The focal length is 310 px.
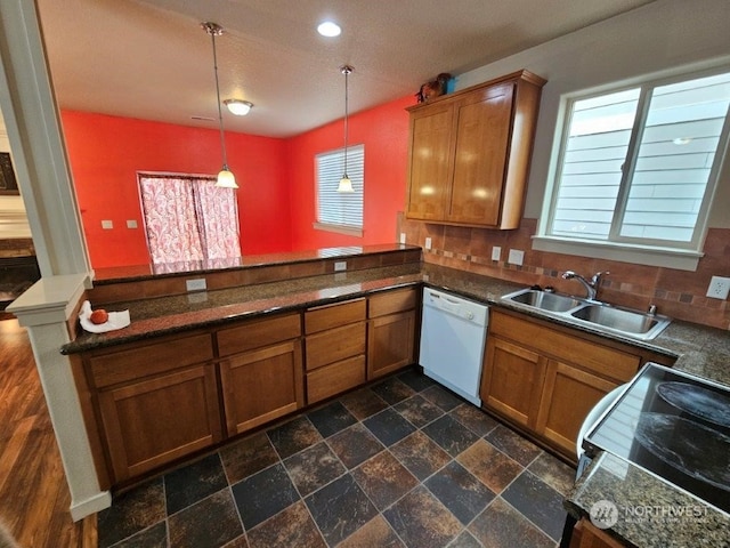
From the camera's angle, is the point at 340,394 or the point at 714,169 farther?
the point at 340,394

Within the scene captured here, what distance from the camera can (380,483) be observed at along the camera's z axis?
5.57ft

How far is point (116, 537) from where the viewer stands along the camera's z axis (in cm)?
142

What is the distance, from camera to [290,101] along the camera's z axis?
11.2 ft

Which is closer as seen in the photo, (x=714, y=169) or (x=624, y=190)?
(x=714, y=169)

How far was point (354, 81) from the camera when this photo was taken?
2.83 meters

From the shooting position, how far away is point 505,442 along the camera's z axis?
200 cm

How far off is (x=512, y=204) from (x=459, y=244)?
26.1 inches

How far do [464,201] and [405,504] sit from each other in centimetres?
203

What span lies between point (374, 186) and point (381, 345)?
205 cm

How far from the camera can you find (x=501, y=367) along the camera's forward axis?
6.87ft

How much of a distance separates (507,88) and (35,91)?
2568 millimetres

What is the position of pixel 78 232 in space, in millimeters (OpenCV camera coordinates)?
(-1492, -216, 1628)

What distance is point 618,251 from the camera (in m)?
1.95

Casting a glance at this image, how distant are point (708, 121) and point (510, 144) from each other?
3.15 ft

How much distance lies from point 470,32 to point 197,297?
7.99ft

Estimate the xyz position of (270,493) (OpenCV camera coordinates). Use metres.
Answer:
(-0.49, 1.15, 1.63)

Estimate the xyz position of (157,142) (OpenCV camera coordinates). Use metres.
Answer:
(-2.93, -1.87, 4.44)

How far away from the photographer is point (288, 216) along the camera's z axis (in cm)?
591

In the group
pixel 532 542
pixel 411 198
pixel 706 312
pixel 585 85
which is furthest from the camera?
pixel 411 198

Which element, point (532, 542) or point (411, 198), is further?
point (411, 198)

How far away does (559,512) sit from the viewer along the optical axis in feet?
5.06

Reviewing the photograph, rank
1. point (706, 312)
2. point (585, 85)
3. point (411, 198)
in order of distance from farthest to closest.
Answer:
point (411, 198), point (585, 85), point (706, 312)
